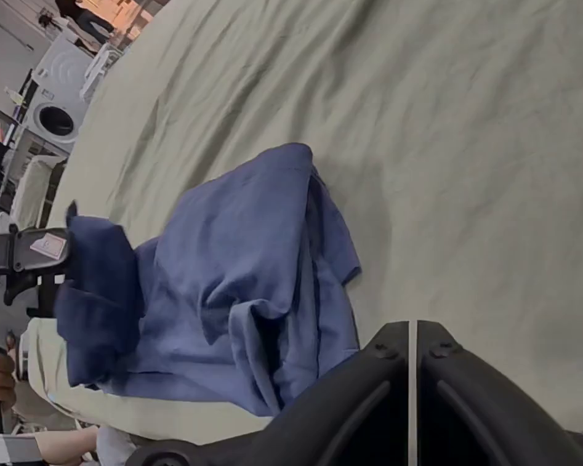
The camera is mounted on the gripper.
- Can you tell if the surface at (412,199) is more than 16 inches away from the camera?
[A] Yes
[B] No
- B
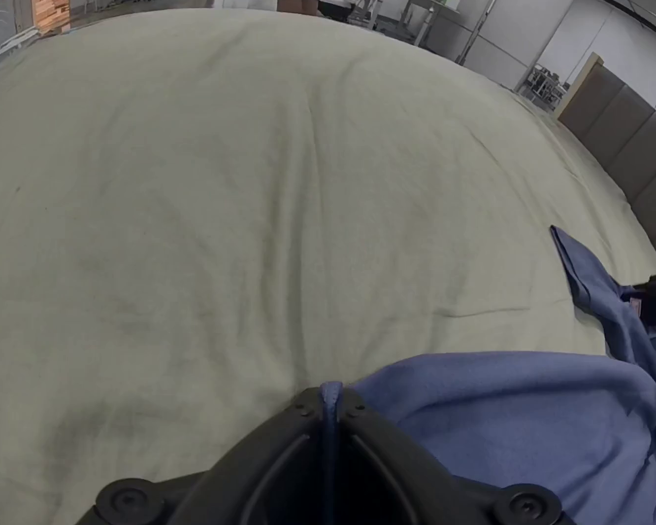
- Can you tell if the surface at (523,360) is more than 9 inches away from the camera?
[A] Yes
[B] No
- B
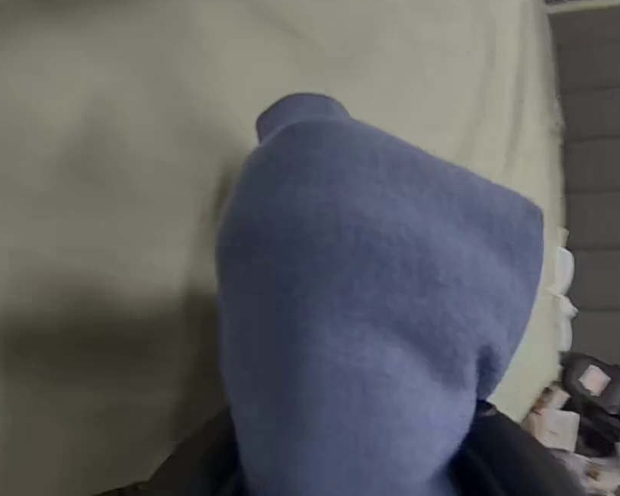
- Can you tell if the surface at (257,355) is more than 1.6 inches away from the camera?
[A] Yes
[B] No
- A
